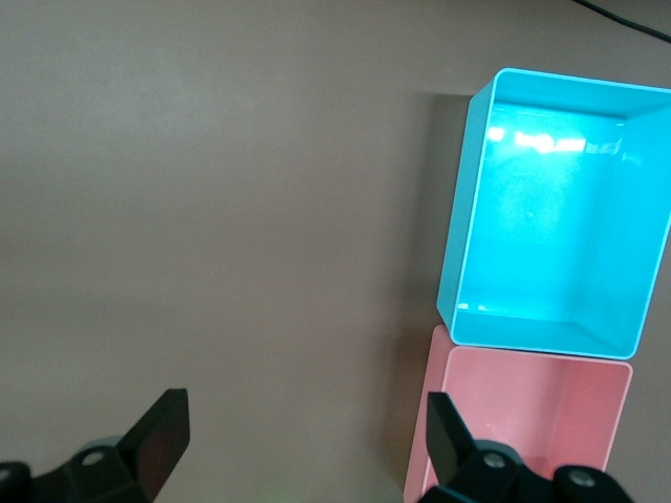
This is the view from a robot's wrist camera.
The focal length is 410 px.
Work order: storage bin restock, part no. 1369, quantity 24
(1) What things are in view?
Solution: Blue bin, pink bin, black gripper fingers, black cable
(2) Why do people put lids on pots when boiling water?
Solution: A lid traps heat and steam, so the water boils faster.
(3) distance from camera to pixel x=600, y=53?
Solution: approximately 53.5 centimeters
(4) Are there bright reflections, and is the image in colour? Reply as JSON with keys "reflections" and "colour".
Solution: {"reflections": true, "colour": true}
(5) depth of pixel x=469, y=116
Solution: approximately 53.8 centimeters
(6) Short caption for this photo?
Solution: Two empty bins beside a gripper
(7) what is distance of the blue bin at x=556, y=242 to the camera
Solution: approximately 58.3 centimeters
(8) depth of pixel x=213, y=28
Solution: approximately 51.3 centimeters
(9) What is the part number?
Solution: 1369
